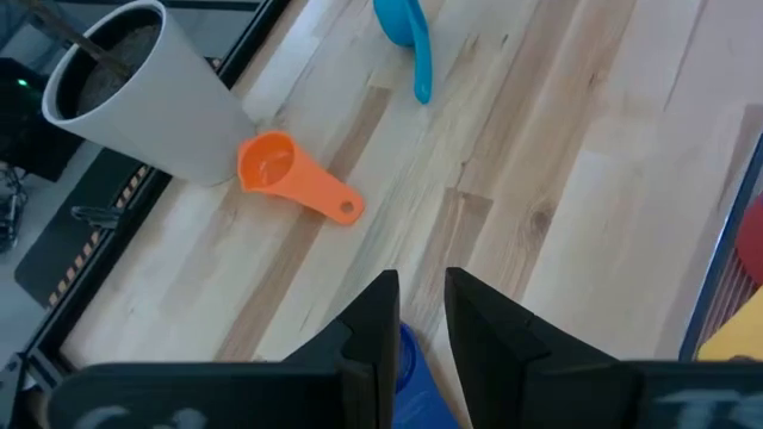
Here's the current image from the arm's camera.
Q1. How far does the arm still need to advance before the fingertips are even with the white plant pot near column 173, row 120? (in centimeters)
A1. It's 24.4 cm.

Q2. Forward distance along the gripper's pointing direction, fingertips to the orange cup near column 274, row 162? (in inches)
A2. About 11.2 in, forward only.

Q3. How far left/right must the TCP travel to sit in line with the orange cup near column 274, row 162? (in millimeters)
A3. About 121 mm left, I think.

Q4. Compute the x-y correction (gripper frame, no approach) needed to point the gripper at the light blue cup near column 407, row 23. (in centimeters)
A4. It's 0.9 cm right and 10.4 cm up.

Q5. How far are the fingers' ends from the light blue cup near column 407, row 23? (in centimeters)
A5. approx 31.2 cm

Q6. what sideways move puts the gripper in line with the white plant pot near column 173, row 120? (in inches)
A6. I'd say 7.7 in left.

